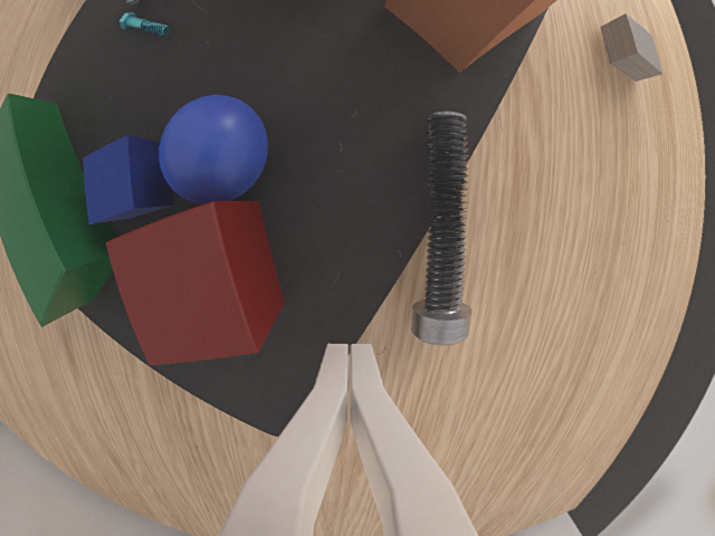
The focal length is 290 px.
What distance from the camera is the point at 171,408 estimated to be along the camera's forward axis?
136mm

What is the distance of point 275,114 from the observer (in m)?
0.10

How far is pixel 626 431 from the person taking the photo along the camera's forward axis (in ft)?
0.59

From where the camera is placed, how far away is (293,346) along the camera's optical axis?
0.416 ft

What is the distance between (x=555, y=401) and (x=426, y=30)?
229mm

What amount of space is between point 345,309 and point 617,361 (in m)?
0.21

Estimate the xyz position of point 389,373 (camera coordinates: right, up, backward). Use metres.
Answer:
(0.016, -0.052, -0.135)

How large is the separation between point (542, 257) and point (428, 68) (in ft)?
0.35

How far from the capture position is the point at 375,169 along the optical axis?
11.1 cm

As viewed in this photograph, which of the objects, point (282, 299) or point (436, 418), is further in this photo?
point (436, 418)

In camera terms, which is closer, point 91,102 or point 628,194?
point 91,102

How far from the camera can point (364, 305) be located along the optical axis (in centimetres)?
12.4

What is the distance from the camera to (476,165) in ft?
0.37

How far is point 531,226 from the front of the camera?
12.1 cm

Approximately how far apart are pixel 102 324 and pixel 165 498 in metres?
0.19

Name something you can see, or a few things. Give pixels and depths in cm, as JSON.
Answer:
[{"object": "cube", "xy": [124, 180], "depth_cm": 7.8}, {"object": "bolt", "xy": [446, 241], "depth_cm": 10.2}, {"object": "block", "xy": [199, 283], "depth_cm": 7.2}, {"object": "ball", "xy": [213, 150], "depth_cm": 7.1}]

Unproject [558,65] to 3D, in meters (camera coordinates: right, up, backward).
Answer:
(0.109, 0.111, -0.102)

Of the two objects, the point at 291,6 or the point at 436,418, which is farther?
the point at 436,418
